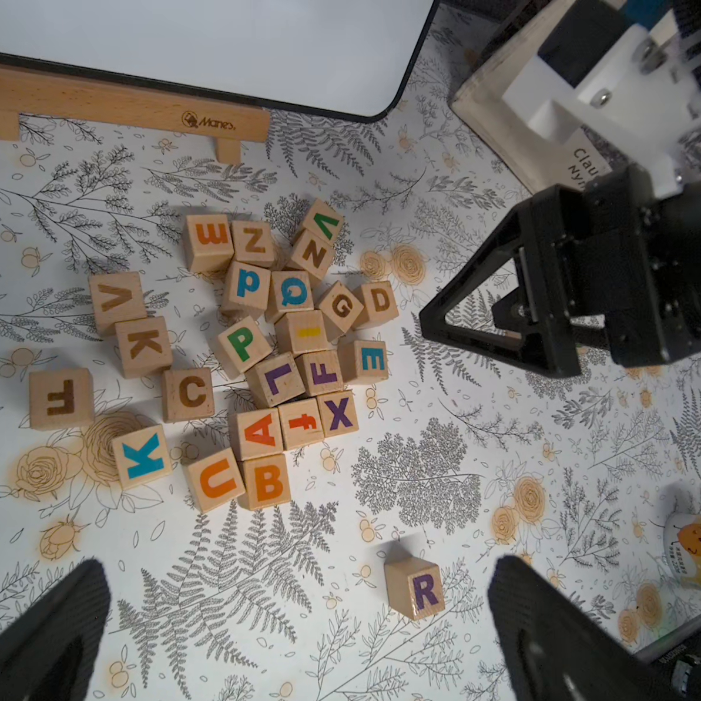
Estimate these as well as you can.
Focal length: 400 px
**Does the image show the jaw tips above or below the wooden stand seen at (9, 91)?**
below

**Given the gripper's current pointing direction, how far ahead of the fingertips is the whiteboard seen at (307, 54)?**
0.278m

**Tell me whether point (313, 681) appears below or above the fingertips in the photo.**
below

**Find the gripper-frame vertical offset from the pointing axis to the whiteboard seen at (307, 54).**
up: 0.136m

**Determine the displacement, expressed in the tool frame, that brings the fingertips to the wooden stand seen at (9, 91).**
left: 0.166m, then up: 0.110m, then forward: 0.206m

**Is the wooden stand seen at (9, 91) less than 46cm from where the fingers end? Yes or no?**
yes

